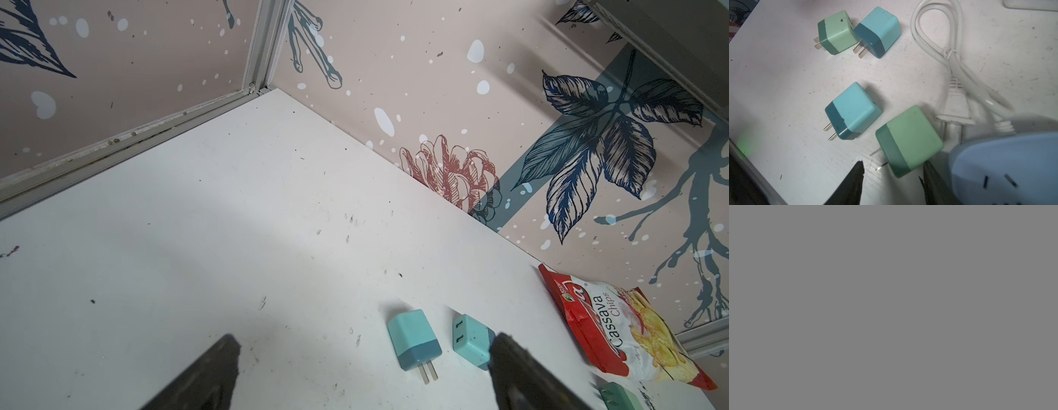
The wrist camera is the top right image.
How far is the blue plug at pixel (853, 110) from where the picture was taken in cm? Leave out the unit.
11.5
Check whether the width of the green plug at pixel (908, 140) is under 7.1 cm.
yes
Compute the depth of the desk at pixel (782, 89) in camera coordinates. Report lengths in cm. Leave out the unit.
18.5
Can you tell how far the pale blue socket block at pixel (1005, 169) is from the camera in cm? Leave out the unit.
7.6
